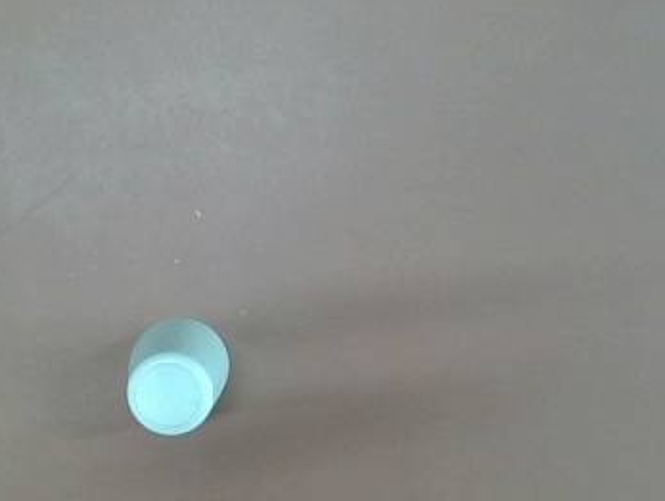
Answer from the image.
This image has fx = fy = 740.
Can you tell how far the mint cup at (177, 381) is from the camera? Approximately 468 millimeters
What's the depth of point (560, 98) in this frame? Approximately 574 millimeters
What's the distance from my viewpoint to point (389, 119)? Approximately 560 millimeters
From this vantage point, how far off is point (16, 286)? Approximately 533 millimeters
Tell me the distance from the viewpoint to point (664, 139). Approximately 587 millimeters
